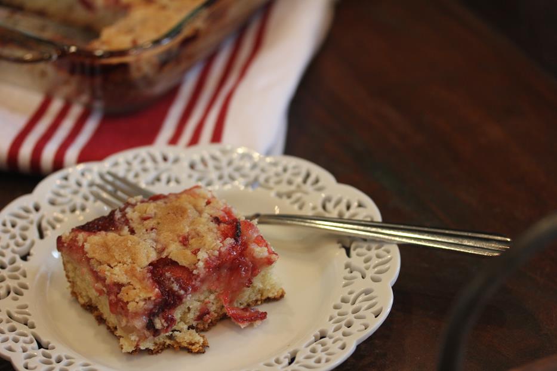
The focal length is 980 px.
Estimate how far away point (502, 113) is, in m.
0.556
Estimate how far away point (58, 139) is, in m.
0.526
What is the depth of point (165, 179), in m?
0.470
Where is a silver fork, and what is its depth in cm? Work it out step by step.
Pixel: (335, 225)
Edges: (94, 189), (505, 249)
Size in pixels = √((505 − 94)² + (249 − 189)²) = 415 px
Real size ≈ 17.5 cm
Distance from the camera = focal length × real size ÷ size in pixels = 980 × 17.5 ÷ 415 = 41.3 cm
